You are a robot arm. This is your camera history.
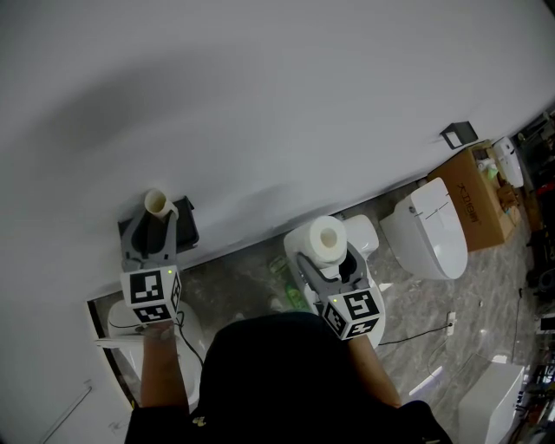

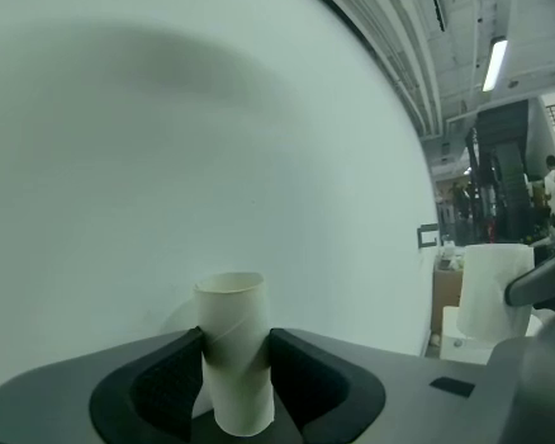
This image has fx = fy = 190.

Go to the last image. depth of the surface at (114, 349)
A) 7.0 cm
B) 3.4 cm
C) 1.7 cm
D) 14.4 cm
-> A)
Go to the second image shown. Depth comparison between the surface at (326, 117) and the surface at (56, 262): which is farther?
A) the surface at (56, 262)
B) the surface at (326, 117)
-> B)
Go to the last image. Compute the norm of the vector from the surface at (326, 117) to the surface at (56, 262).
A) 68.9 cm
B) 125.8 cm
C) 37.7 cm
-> C)
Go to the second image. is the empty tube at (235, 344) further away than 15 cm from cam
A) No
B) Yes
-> A)
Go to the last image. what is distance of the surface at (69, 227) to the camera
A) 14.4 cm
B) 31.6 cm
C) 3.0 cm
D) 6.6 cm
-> D)
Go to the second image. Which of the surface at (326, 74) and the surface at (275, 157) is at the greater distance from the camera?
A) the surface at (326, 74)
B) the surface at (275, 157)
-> A)
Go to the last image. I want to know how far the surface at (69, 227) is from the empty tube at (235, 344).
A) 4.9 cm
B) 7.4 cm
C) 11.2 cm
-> C)
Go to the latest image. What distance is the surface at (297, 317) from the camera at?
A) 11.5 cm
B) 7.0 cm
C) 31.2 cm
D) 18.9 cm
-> D)
